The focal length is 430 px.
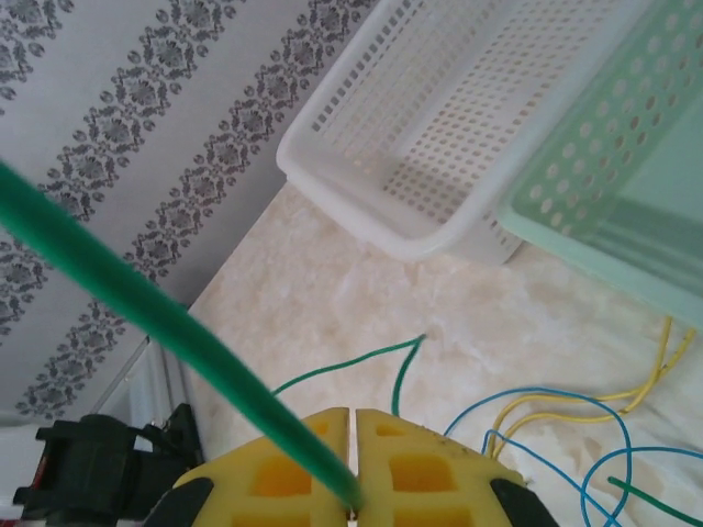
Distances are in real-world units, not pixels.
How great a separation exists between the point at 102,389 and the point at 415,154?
2.079 ft

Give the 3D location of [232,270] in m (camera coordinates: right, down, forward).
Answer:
(-0.168, 0.003, 0.608)

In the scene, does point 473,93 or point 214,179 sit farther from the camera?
point 214,179

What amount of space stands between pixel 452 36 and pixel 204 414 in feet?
1.61

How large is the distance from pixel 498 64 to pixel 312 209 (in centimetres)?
25.7

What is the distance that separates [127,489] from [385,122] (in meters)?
0.43

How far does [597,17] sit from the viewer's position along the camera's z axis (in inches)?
14.13

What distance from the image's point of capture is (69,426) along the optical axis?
1.220ft

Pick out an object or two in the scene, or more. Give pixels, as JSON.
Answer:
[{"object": "green cable", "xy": [165, 318]}]

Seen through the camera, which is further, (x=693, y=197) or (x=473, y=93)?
(x=473, y=93)

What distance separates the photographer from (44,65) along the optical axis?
0.49 meters

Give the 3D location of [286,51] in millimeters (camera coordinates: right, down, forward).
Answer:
(-91, -301, 595)

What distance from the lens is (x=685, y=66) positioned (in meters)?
0.26

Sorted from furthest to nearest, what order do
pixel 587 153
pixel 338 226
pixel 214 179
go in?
pixel 214 179
pixel 338 226
pixel 587 153

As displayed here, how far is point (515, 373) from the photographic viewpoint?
0.916 feet

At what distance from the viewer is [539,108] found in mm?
223

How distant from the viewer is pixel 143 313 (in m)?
0.04

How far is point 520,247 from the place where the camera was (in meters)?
0.32
